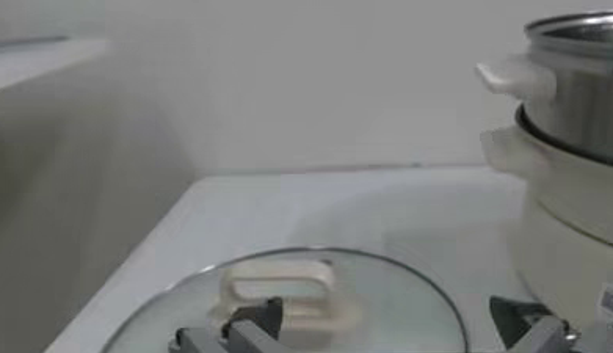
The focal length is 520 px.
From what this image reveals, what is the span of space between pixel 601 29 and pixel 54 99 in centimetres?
69.9

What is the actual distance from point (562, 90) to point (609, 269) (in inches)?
4.86

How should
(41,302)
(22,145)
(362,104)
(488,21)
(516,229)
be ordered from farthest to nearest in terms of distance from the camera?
(41,302) > (22,145) > (362,104) > (488,21) > (516,229)

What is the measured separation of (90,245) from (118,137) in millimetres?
194

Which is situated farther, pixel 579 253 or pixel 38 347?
pixel 38 347

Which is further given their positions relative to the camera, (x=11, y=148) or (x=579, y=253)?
(x=11, y=148)

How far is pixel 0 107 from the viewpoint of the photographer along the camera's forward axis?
0.777 m

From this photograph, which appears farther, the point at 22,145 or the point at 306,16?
the point at 22,145

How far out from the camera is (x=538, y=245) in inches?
15.34

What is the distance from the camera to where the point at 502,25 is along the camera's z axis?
2.146 feet

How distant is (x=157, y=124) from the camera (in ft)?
2.496

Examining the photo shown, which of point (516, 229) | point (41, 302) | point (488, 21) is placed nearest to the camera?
point (516, 229)

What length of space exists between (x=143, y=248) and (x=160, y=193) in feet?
0.730

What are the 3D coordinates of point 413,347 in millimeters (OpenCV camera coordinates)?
(82, 131, 386)

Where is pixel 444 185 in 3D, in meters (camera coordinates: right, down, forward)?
(0.183, 0.012, 0.665)

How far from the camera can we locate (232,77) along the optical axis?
2.371 feet

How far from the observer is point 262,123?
741 mm

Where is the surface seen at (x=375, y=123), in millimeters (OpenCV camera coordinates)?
(99, -75, 723)

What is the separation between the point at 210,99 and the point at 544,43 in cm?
49.6

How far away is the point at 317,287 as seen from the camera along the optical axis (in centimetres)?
39.1

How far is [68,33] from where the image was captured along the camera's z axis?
2.382ft

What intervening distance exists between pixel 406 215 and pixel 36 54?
424 millimetres

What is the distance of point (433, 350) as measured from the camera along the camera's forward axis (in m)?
0.379
